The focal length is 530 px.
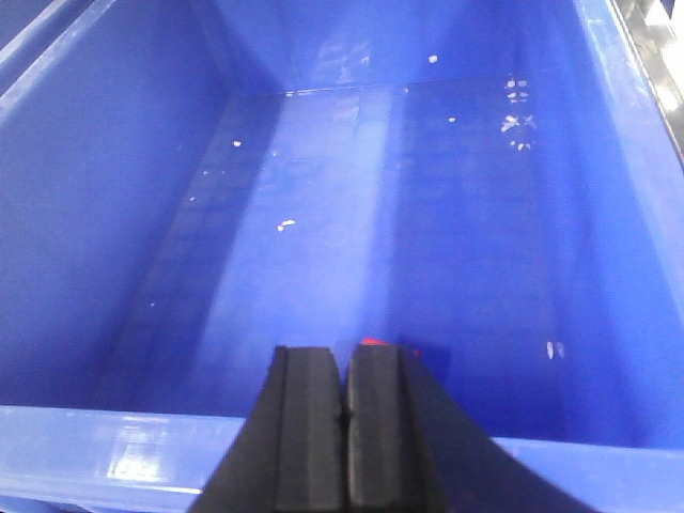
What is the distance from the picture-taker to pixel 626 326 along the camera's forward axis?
0.215 m

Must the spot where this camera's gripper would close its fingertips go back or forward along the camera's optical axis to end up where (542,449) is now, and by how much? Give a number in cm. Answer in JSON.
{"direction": "forward", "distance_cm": 2.7}

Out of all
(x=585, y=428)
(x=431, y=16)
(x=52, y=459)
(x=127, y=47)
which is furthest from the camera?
(x=431, y=16)

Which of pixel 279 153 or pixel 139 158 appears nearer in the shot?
pixel 139 158

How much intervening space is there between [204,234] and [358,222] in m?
0.137

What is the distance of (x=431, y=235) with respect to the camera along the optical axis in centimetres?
41.9

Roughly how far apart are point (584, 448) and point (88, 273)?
0.339m

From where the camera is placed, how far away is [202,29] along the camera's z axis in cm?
54.2

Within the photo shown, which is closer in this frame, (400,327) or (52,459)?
(52,459)

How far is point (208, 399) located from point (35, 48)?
10.56 inches

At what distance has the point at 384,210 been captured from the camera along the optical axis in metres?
0.447

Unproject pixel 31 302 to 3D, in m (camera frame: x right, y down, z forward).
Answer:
(-0.190, 0.039, 0.328)

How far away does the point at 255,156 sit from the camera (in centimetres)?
52.7

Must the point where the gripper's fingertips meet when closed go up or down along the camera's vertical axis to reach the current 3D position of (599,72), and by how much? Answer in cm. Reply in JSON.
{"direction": "up", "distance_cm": 10.7}

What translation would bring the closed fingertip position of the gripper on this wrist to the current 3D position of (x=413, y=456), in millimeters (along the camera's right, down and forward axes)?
(11, 5, -34)

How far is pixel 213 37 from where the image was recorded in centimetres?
55.1

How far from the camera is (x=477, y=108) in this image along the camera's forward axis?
1.694 ft

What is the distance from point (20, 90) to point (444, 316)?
31.0 cm

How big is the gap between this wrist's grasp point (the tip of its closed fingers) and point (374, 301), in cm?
26.6

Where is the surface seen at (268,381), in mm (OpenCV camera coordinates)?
(-14, 27, 101)

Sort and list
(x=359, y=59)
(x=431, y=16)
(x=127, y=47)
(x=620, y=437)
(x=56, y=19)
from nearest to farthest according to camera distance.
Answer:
1. (x=620, y=437)
2. (x=56, y=19)
3. (x=127, y=47)
4. (x=431, y=16)
5. (x=359, y=59)

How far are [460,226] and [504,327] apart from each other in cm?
9.8

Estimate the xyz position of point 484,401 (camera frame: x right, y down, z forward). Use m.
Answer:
(0.086, 0.098, 0.321)

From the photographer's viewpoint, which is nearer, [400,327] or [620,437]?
[620,437]

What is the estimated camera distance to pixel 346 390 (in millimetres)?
97

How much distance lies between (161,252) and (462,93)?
329 mm

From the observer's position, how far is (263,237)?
450 mm
